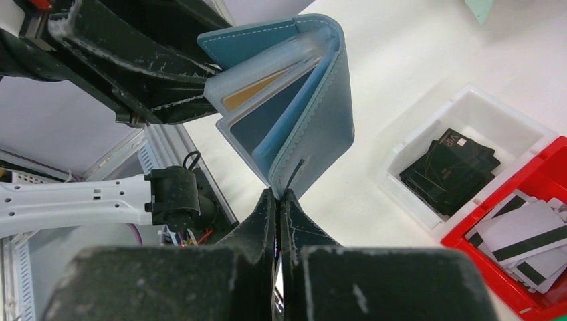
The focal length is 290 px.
Need the closer of the point at (437,98) and the point at (138,138) to the camera. Answer in a sentence.
Of the point at (437,98) and the point at (138,138), nearest the camera position is the point at (437,98).
Find the depth of the point at (338,31). Roughly is fine. Answer in a sentence.
Seen from the camera, the point at (338,31) lies at a depth of 11 centimeters.
The point at (254,34) vs the point at (315,272): how much deeper into the scene is the first? Roughly is fine. Answer in a sentence.
The difference in camera distance, the point at (254,34) minus the point at (315,272), is 10 centimeters.
I want to know how far the point at (221,31) is from the camera. Roughly is fine. Answer in a sentence.
The camera sees the point at (221,31) at a depth of 14 centimeters.
Along the viewing direction, how far away is the point at (493,253)? Roughly is fine. Answer in a sentence.
The point at (493,253) has a depth from the camera of 36 centimeters.
